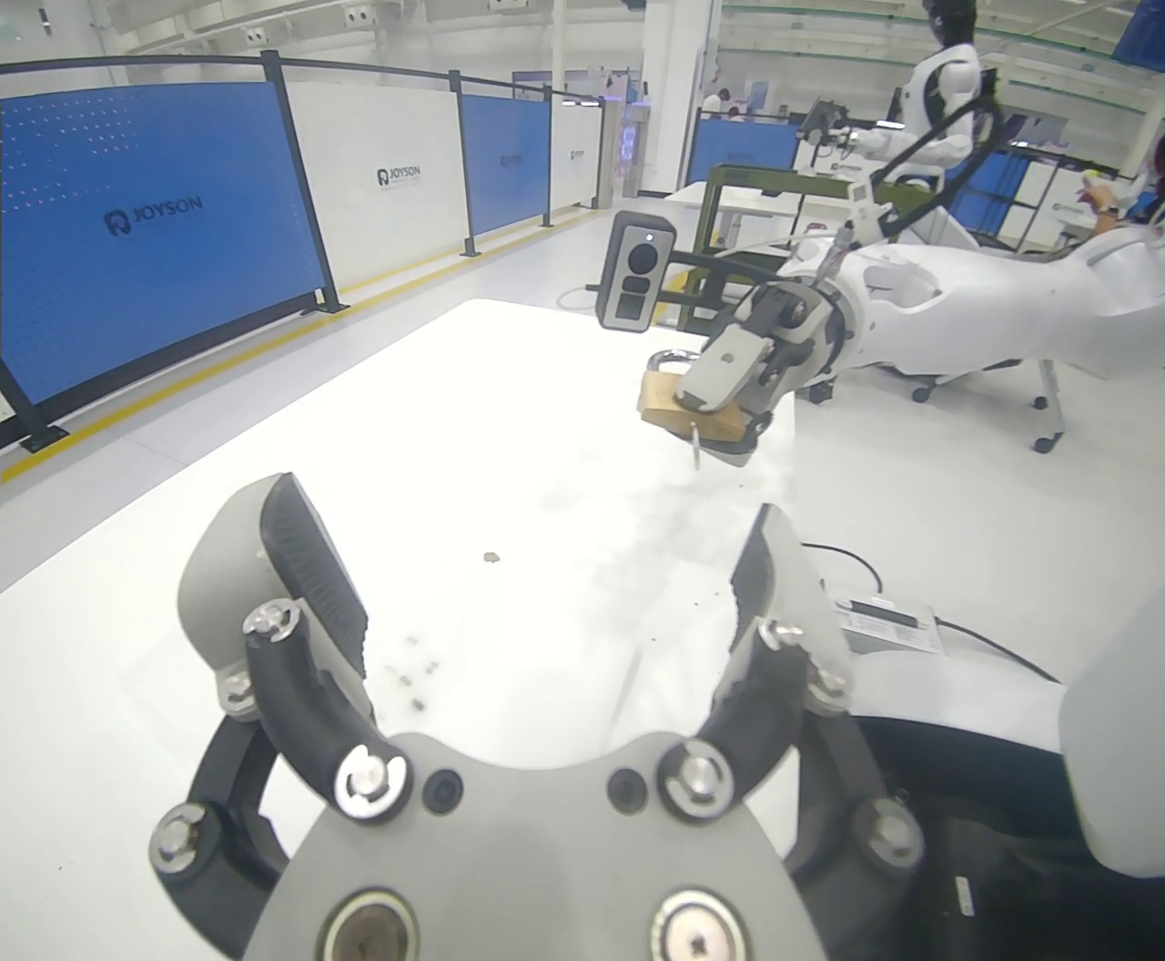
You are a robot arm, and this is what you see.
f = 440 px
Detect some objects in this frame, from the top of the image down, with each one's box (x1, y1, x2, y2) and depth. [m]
1. white partition panel: [288, 82, 468, 289], 2.461 m
2. blue partition panel: [462, 95, 551, 234], 3.343 m
3. white partition panel: [551, 97, 603, 209], 4.102 m
4. blue partition panel: [686, 117, 797, 184], 4.317 m
5. green metal frame: [678, 164, 932, 333], 1.476 m
6. white device box: [826, 582, 945, 654], 0.921 m

